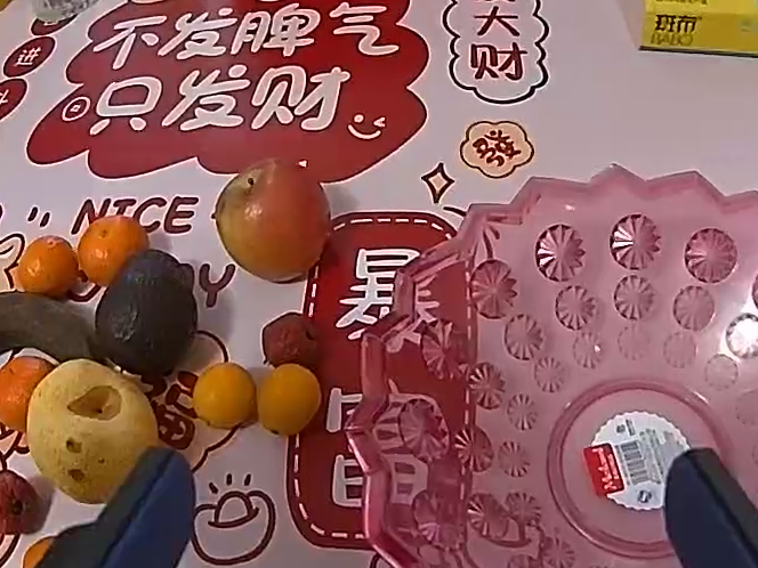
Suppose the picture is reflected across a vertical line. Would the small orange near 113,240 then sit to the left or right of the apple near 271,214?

Right.

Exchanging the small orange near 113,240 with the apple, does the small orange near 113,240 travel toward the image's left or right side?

Right.

